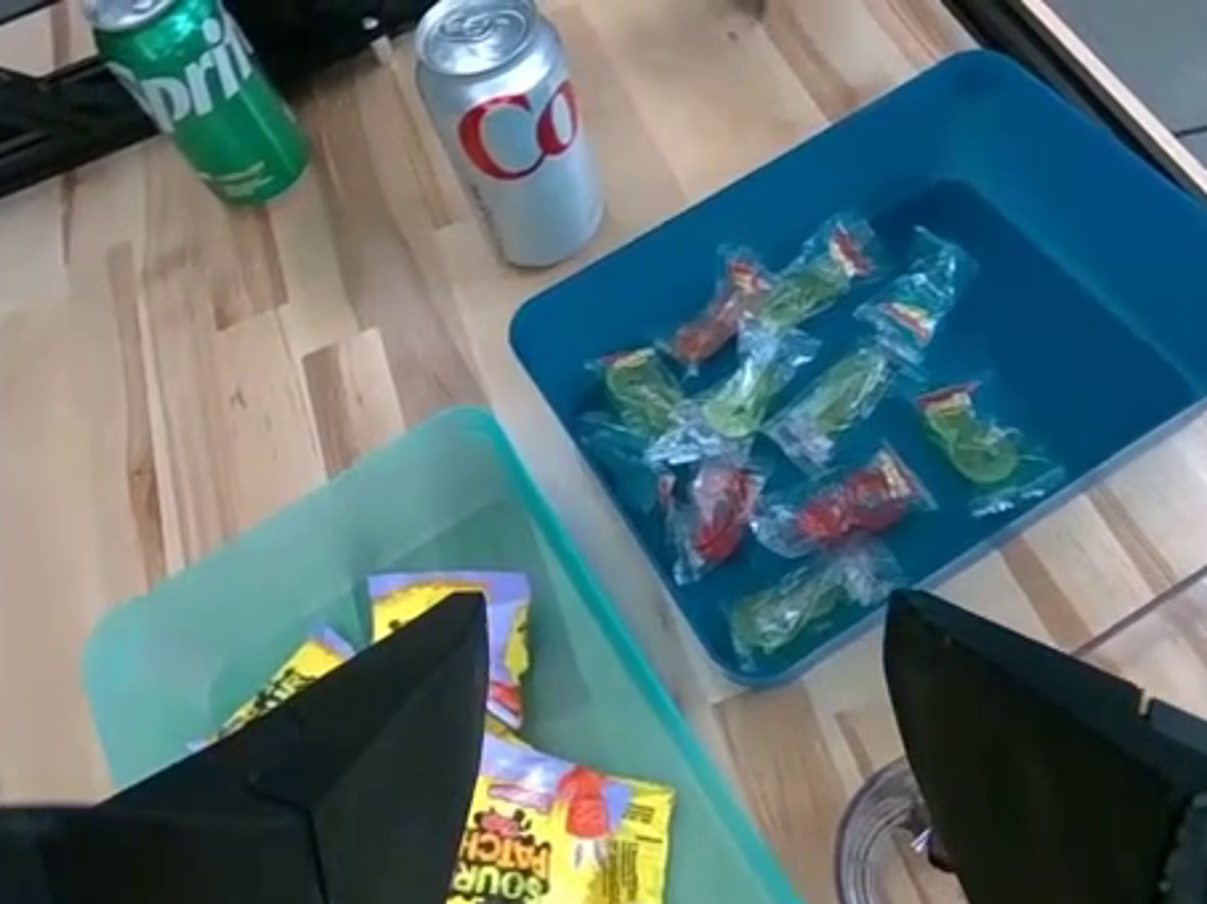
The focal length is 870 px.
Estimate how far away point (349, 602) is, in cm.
38.9
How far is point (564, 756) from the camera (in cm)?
34.7
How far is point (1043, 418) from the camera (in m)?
0.372
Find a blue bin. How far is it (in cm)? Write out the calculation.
Position in the image: (1133, 253)
Edges: (622, 513), (1154, 171)
Size in the image = √((1154 − 622)² + (513 − 171)²) = 632 px
Physical size ≈ 25.5 cm
Depth = focal length × physical size ÷ size in the image = 870 × 25.5 ÷ 632 = 35.1 cm
